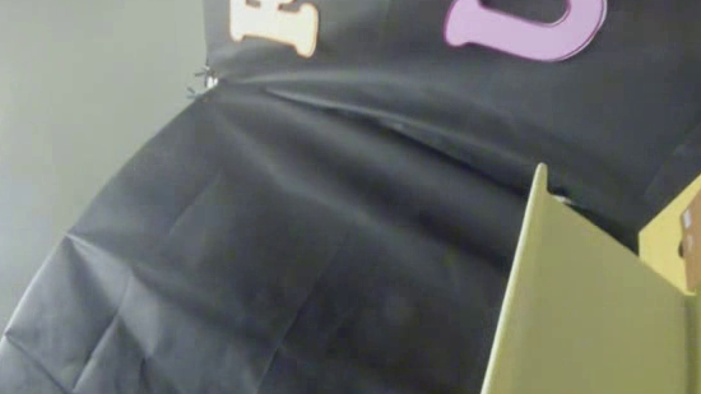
The vector from the black cloth wall at <256, 302> to the point at <261, 59> has a length of 0.821 m.
From the point at <435, 286> to the point at <668, 237> it is 0.472 m.
From the camera, the point at <134, 168> is more distant than the point at <435, 286> by 0.236 m.
In this image, the depth of the black cloth wall at <256, 302> is roughly 0.728 m.
In the real scene, the point at <375, 110> and the point at <500, 291> are separated by 0.615 m, point to point.
Along the camera's viewing axis, the point at <261, 59> is 1.174 m out.
The range from the camera to the point at <375, 110> is 1.077 m.
